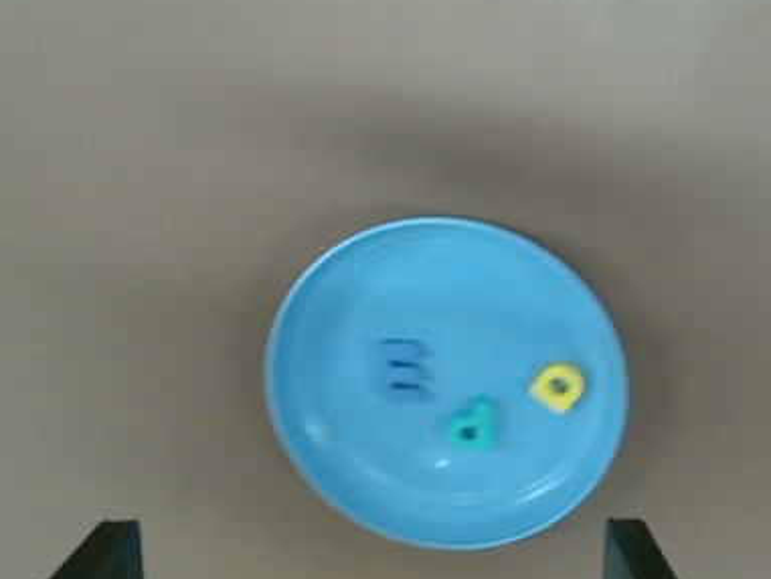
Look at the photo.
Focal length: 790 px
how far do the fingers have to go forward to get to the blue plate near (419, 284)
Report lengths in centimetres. Around 27.5cm to go.
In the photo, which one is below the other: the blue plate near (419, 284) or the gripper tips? In the photo, the gripper tips are below the blue plate near (419, 284).
